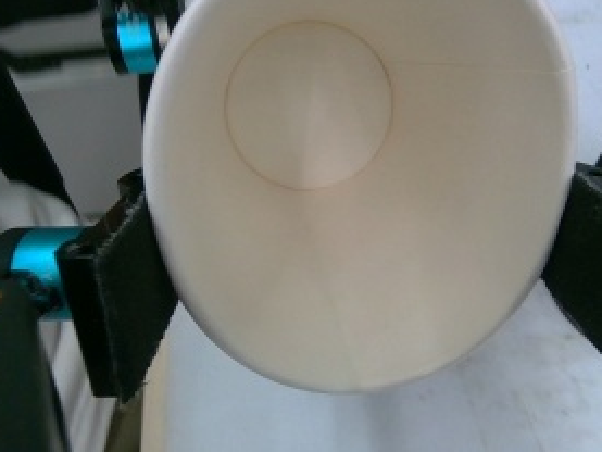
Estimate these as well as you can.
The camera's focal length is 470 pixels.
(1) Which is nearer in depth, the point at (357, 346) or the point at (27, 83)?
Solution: The point at (357, 346).
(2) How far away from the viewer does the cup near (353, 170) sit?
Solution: Around 14.6 centimetres.
